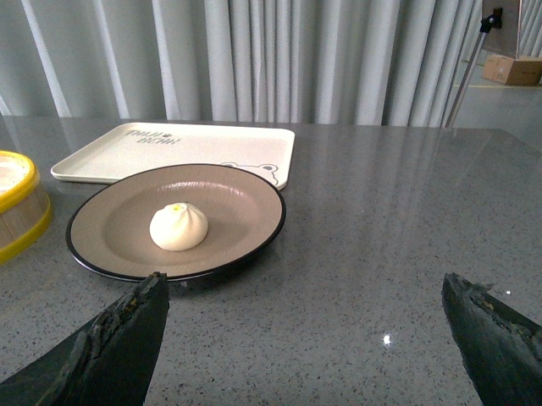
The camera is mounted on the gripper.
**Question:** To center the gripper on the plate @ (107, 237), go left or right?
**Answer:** Confirmed: left.

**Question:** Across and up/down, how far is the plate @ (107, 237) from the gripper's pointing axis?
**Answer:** It's 0.178 m to the left and 0.131 m down.

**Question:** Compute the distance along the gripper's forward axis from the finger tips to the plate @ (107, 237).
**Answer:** 0.208 m ahead.

